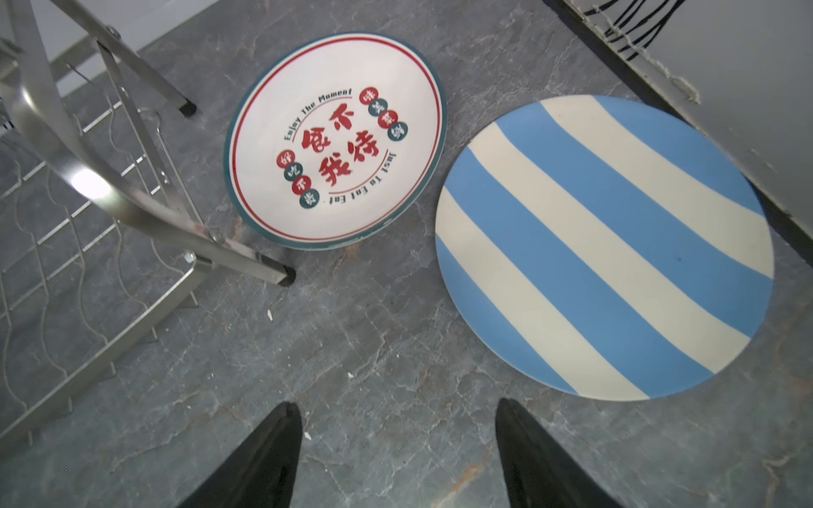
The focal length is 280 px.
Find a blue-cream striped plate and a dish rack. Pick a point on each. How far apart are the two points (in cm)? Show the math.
Blue-cream striped plate: pixel (605, 252), depth: about 19.4 cm
Dish rack: pixel (91, 282), depth: about 27.6 cm
Offset in the image plane: about 44.2 cm
Depth offset = 27.6 - 19.4 = 8.2 cm
Distance = sqrt(offset in the image plane^2 + depth offset^2) = sqrt(44.2^2 + 8.2^2) = 45.0 cm
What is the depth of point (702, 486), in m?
0.16
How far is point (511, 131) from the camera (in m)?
0.22
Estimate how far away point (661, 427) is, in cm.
16.7
